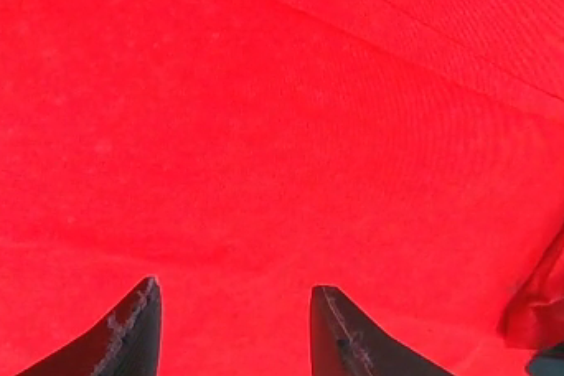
Horizontally, the red cloth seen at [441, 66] is offset from the gripper to the right.
